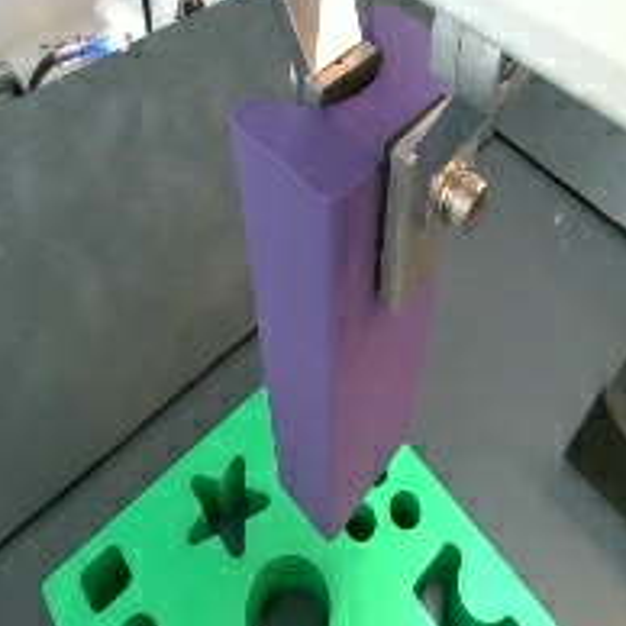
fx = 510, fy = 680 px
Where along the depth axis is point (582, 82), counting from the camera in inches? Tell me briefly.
Point (582, 82) appears at a camera distance of 2.7 in.
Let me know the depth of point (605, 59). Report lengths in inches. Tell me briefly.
Point (605, 59) is at a depth of 2.6 in.
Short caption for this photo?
Gripper holding a purple block
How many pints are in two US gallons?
There are 16 US pints in two US gallons.
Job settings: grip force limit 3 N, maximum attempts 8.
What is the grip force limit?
The grip force limit is 3 N.
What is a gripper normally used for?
It is used to grasp and hold objects so they can be moved.
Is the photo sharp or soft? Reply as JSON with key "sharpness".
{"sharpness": "soft"}
